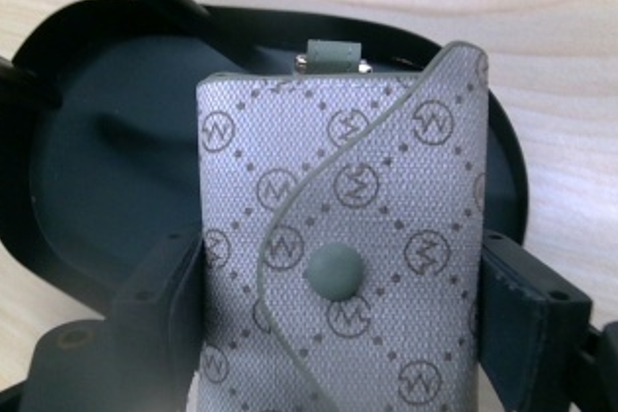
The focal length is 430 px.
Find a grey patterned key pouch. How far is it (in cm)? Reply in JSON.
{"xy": [348, 277], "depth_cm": 7.8}
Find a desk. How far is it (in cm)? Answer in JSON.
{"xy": [605, 110], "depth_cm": 14.8}
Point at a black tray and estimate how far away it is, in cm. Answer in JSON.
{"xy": [87, 189], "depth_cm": 25.6}
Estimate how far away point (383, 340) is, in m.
0.080
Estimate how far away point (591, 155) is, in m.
0.149
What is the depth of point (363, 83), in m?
0.078
